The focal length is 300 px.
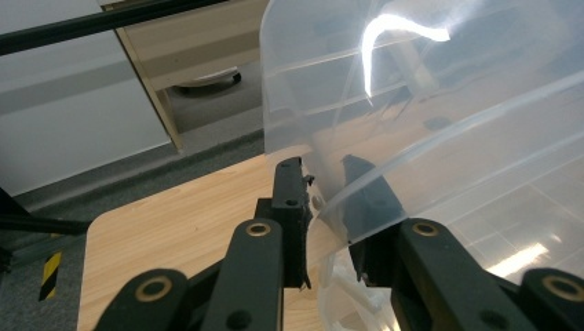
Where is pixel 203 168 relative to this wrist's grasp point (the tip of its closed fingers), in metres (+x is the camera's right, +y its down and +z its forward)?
(-0.418, 0.012, 1.255)

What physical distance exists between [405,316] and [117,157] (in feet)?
5.022

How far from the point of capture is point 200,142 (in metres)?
1.508

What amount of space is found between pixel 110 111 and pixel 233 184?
3.460ft

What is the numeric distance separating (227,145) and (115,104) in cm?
50.5

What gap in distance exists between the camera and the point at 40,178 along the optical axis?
1.261m

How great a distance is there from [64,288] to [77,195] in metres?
0.475

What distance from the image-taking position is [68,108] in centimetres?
114.9

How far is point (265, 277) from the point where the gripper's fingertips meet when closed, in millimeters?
59

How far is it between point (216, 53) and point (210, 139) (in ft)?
1.405

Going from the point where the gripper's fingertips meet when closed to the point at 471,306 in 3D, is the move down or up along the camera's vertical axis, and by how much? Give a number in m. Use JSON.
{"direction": "down", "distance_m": 0.017}

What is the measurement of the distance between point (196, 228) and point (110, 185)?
118.9 cm

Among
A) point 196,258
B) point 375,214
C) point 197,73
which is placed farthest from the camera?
point 197,73

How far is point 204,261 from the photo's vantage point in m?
0.355

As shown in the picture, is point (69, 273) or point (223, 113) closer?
point (69, 273)

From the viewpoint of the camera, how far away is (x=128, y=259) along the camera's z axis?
36.6 centimetres

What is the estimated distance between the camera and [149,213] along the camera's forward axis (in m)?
0.417

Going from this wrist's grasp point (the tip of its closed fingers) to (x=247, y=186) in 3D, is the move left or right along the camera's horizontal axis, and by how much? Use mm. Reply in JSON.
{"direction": "left", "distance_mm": 75}

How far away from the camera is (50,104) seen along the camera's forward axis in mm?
1113

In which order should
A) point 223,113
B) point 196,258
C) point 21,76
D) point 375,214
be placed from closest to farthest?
point 375,214
point 196,258
point 21,76
point 223,113

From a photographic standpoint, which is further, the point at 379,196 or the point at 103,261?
the point at 103,261

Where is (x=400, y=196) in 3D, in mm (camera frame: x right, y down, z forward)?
(28, 8, 78)

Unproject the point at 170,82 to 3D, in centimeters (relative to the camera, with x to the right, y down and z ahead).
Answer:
(-52.8, -35.6, 128.5)

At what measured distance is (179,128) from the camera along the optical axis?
161.4 cm

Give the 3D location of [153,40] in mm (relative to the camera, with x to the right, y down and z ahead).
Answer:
(-546, -487, 1167)

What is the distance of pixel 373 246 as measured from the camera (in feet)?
0.270
